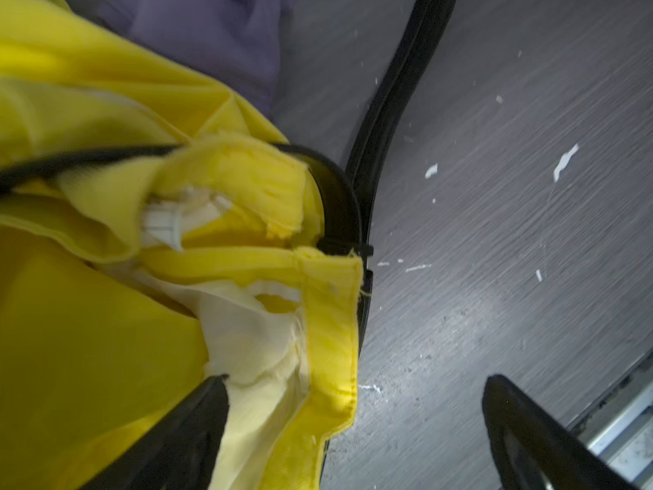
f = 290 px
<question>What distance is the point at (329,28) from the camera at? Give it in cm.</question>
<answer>23.0 cm</answer>
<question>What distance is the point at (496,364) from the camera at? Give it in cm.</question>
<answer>21.7 cm</answer>
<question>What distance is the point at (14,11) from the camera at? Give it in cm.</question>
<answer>13.6 cm</answer>
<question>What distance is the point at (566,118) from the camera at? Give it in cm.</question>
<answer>22.4 cm</answer>
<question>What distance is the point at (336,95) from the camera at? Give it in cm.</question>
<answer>22.7 cm</answer>
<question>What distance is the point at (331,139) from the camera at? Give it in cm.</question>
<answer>22.5 cm</answer>
